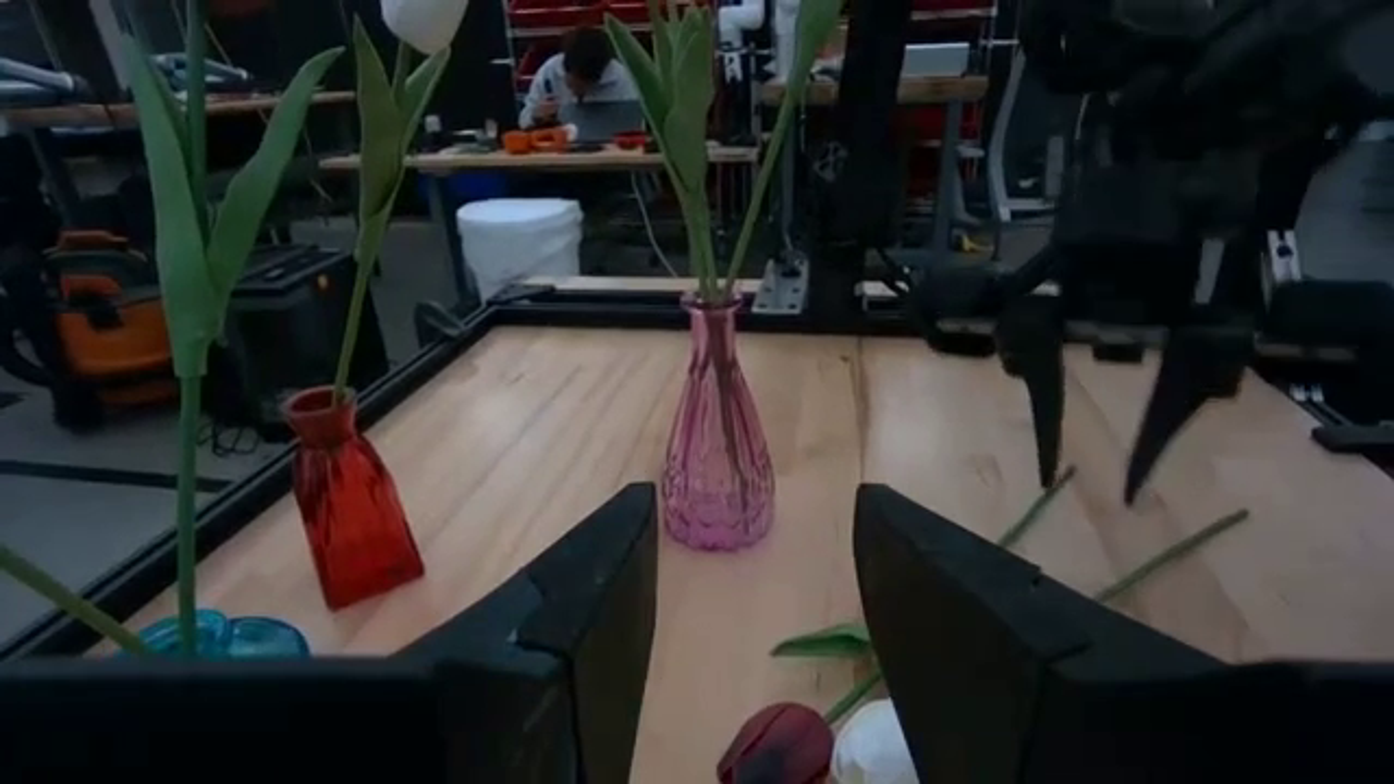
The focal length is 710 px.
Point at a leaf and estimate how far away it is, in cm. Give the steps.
Position in the image: (186, 284)
Edge pixels: (154, 73), (201, 374)
Size in pixels = sqrt((201 - 154)**2 + (374 - 73)**2) = 305 px
Actual size ~ 9.2 cm
Depth = focal length * actual size / size in pixels = 710 * 9.2 / 305 = 21.4 cm
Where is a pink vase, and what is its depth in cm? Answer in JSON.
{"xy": [719, 471], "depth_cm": 39.8}
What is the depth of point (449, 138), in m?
3.110
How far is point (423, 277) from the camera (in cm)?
361.9
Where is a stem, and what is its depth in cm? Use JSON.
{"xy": [190, 384], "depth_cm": 22.2}
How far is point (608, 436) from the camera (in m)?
0.539
